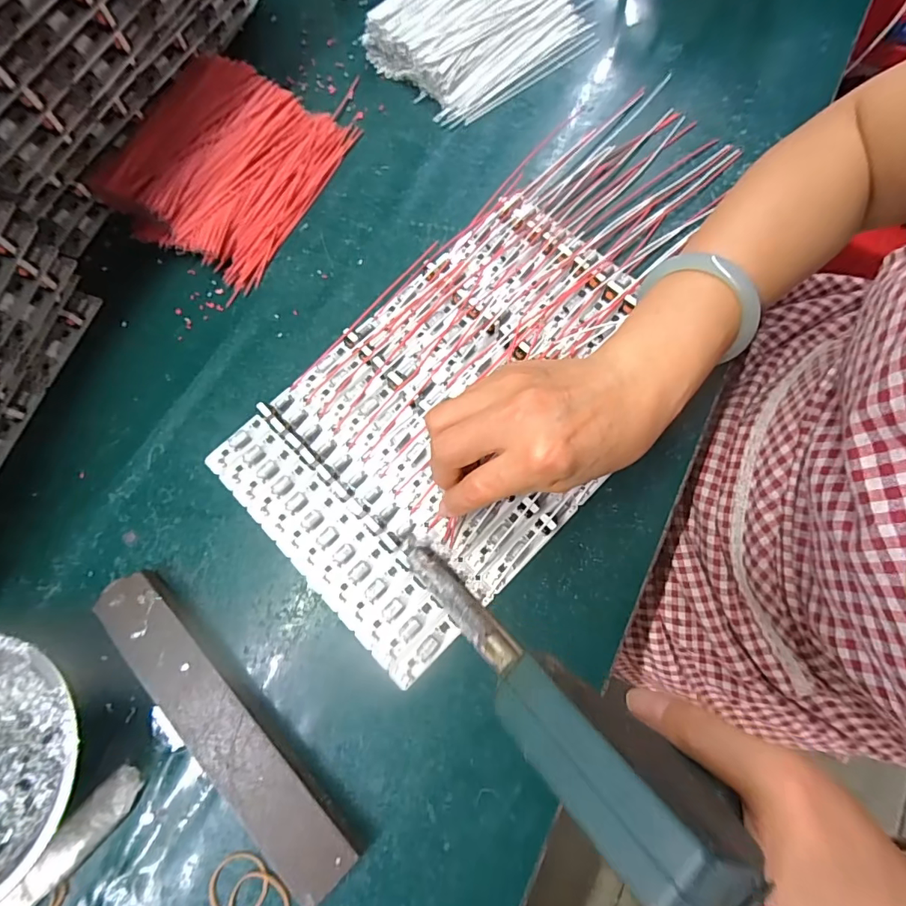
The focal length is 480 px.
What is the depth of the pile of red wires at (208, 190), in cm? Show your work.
Opposite edges: (276, 82), (164, 246)
Actual size ≈ 14.9 cm
Size in pixels = √((276 − 164)² + (246 − 82)²) = 199 px
Distance = focal length × actual size / size in pixels = 480 × 14.9 / 199 = 35.9 cm
